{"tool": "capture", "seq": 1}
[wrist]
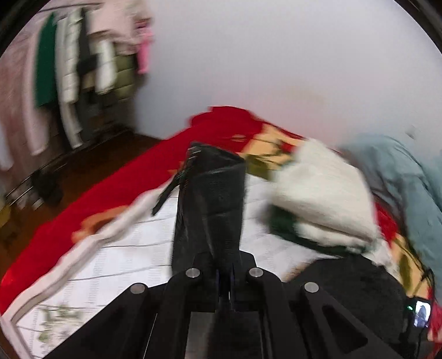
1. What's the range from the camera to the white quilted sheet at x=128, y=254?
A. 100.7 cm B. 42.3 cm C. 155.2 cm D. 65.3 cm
B. 42.3 cm
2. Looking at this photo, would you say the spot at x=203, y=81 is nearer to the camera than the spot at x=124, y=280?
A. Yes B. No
B. No
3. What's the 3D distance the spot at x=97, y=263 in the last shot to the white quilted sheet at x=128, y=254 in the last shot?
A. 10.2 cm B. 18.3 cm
A. 10.2 cm
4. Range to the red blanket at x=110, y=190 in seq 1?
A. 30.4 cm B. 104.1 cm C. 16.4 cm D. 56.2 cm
D. 56.2 cm
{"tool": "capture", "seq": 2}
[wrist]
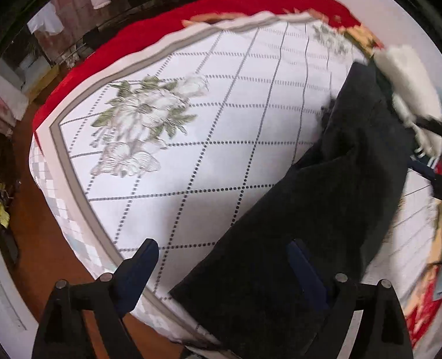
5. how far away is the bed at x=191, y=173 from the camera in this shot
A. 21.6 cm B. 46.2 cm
A. 21.6 cm
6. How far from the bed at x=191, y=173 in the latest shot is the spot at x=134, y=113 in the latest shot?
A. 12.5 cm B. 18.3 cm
A. 12.5 cm
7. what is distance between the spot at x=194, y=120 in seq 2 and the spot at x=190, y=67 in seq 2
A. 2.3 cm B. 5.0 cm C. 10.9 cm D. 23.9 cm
C. 10.9 cm
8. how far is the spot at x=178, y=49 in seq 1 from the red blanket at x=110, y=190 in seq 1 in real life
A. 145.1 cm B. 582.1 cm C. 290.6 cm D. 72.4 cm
A. 145.1 cm
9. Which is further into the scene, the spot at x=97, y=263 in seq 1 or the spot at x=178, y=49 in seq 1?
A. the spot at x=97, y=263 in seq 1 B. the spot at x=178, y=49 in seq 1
B. the spot at x=178, y=49 in seq 1
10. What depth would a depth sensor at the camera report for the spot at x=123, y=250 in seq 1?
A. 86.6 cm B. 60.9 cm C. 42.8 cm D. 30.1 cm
C. 42.8 cm
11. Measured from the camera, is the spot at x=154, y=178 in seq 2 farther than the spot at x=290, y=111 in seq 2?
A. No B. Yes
A. No
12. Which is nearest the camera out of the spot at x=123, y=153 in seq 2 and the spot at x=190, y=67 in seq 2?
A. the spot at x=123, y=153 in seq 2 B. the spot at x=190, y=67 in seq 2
A. the spot at x=123, y=153 in seq 2
